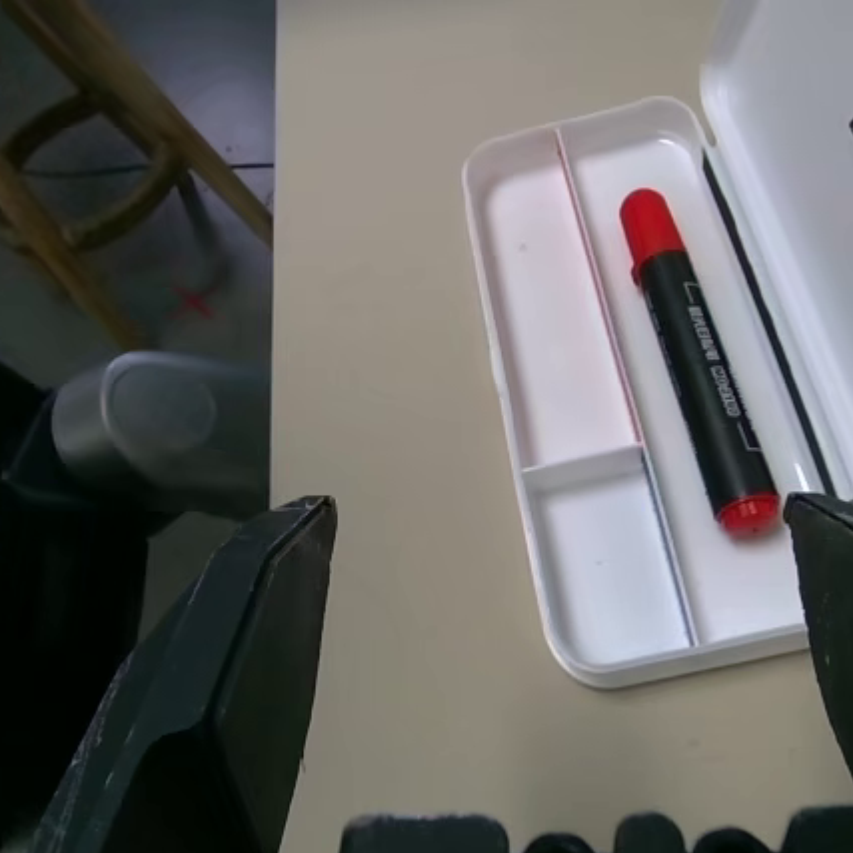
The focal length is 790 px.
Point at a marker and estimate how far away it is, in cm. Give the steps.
Pixel: (728, 450)
Edge pixels: (669, 373), (723, 353)
Apparent size = √((723 - 669)² + (373 - 353)²) = 58 px
Real size ≈ 1.7 cm
Distance = focal length × real size / apparent size = 790 × 1.7 / 58 = 23.2 cm
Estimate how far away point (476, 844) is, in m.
0.06
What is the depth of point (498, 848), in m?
0.06
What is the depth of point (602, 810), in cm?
19.8
